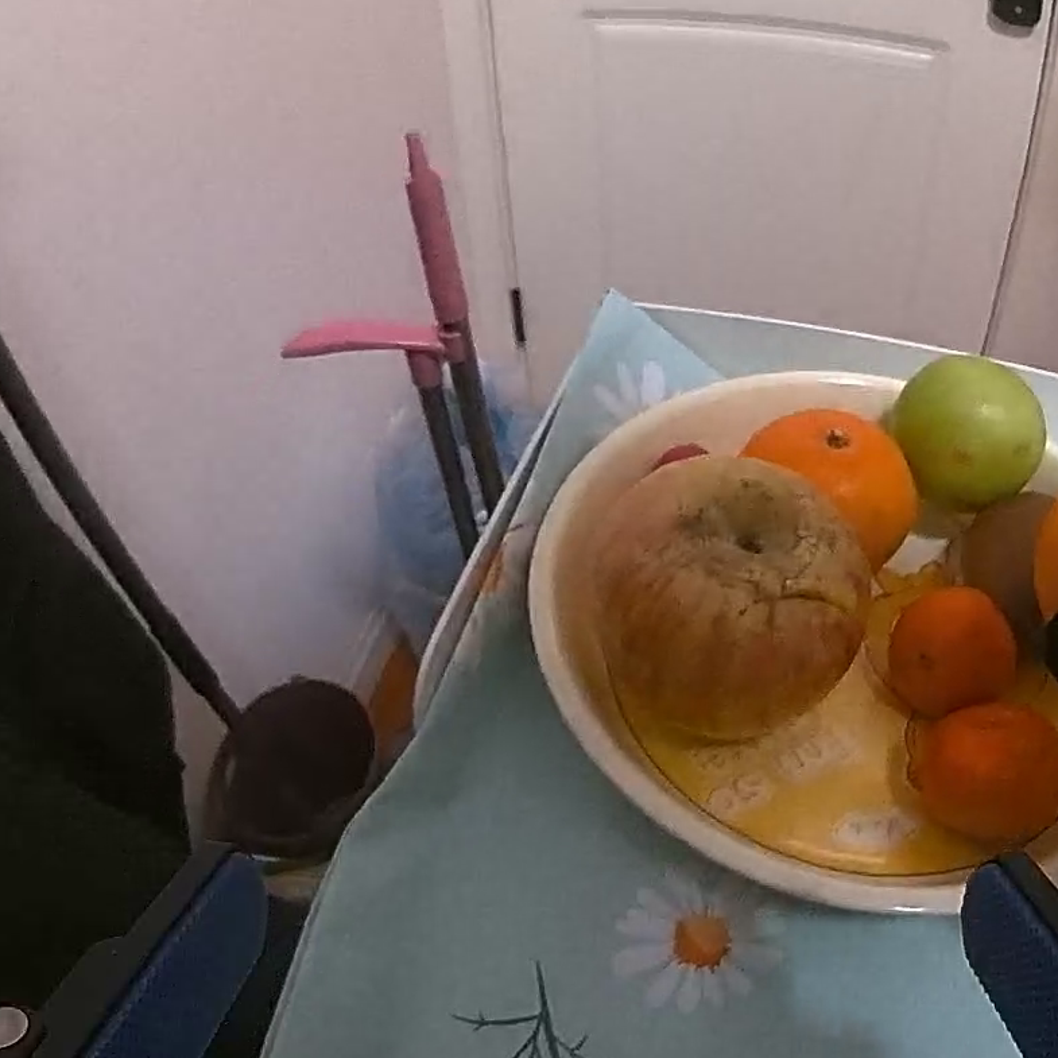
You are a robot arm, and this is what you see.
Question: Which direction, right or left in the image, do you nudge the wrinkled apple at 732,573 to move it nearer the green apple at 964,421?
Answer: right

Question: Using pixel coordinates with the origin at the top-left corner, does the wrinkled apple at 732,573 have a larger x value than the green apple at 964,421?
Answer: no

